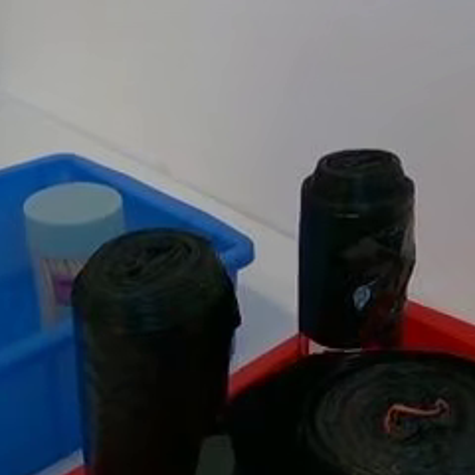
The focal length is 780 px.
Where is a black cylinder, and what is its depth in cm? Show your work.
Position in the image: (357, 256)
Endpoints: (299, 250), (414, 250)
Apparent span = 414 - 299 = 115 px
True span ≈ 4.1 cm
Depth = focal length · true span / apparent span = 780 · 4.1 / 115 = 27.8 cm
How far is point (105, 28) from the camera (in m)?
0.636
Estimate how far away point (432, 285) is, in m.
0.489
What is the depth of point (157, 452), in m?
0.205
